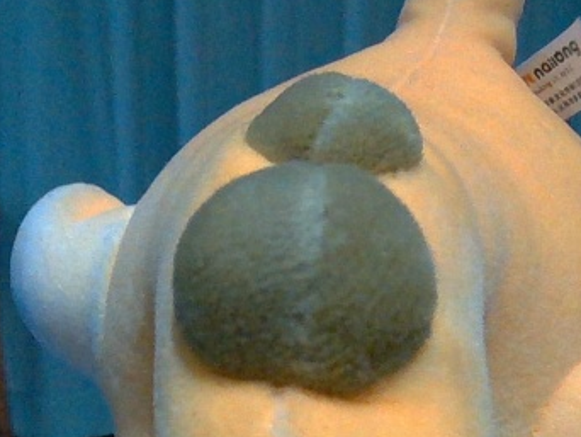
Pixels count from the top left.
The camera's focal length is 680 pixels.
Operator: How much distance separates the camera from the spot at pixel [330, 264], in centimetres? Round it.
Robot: 6 centimetres.
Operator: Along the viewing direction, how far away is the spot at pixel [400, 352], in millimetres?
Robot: Depth: 64 millimetres.
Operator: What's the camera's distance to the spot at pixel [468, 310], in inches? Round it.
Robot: Around 3 inches.
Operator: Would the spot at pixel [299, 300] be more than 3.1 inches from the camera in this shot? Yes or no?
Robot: No
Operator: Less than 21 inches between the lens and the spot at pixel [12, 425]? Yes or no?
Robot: No
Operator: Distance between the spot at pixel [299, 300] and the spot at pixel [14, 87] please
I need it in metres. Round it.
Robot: Roughly 1.14 metres.
